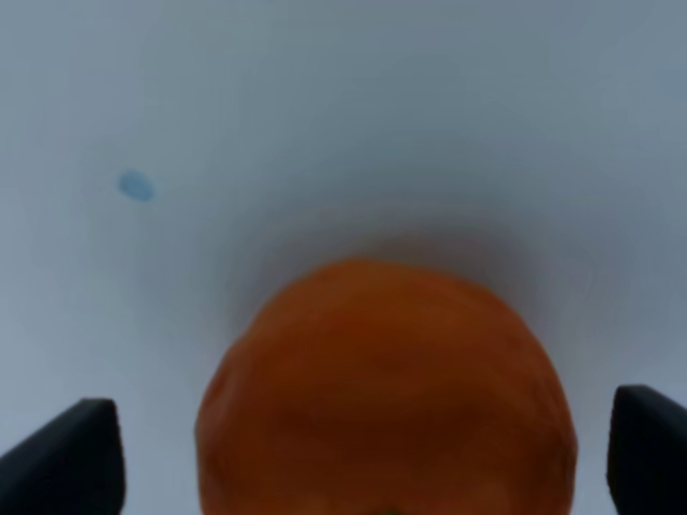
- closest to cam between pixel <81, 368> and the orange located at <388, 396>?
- The orange located at <388, 396> is nearer the lens.
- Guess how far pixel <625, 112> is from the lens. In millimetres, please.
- About 145 mm from the camera.
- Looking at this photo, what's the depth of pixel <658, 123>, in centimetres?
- Pixel <658, 123> sits about 14.6 cm away.
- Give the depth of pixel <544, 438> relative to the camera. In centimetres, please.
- Around 11.5 cm.
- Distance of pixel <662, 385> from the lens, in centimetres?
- 15.9 cm or so.
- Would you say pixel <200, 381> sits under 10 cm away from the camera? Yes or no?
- No
